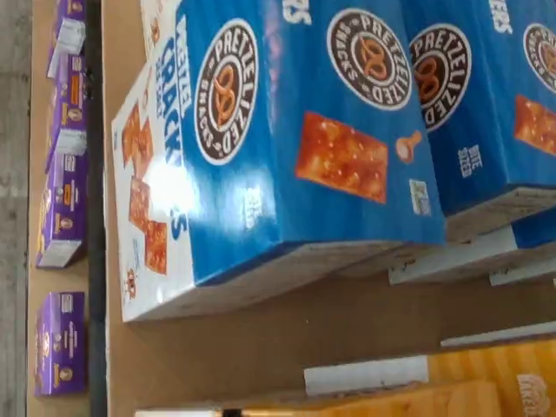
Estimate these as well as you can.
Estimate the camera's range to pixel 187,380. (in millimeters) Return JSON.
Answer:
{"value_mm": 343}
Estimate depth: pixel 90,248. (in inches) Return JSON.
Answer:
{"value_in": 15.6}
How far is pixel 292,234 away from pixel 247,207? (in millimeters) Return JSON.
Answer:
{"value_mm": 28}
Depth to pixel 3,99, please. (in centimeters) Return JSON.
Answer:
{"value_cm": 105.9}
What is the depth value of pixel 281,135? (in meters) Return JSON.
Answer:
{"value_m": 0.172}
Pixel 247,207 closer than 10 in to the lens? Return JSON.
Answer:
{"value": true}
